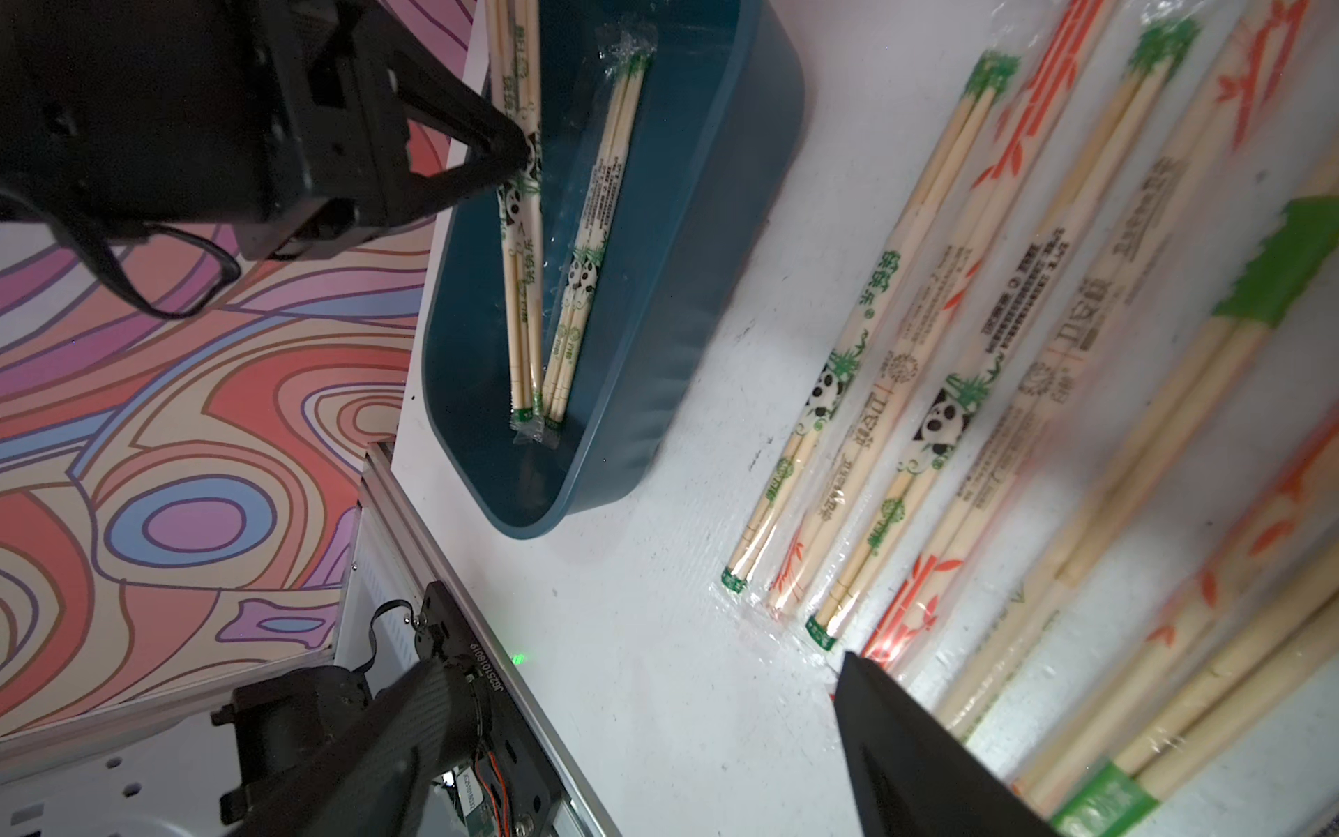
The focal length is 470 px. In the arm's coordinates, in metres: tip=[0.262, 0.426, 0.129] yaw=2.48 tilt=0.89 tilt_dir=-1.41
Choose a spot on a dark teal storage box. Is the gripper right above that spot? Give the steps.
Dark teal storage box: at (722, 94)
Where the gripper would land: (849, 585)
Offset right in the picture ≈ -0.012 m
Offset up in the picture ≈ 0.153 m
Picture right, in the arm's axes = (cos(yaw), sin(yaw)) = (cos(2.48), sin(2.48)) = (-0.789, 0.614)
Picture up, in the arm's axes = (-sin(yaw), cos(yaw)) = (-0.614, -0.789)
Move = offset right × picture right + offset up × picture up = -0.012 × (-0.789, 0.614) + 0.153 × (-0.614, -0.789) = (-0.084, -0.128) m
Goal = tip + move = (0.262, 0.426) + (-0.084, -0.128) = (0.178, 0.298) m
Distance to move = √((-0.084)² + (-0.128)²) = 0.153 m
Lined up (within 0.02 m)? 0.153 ≥ 0.02, so no
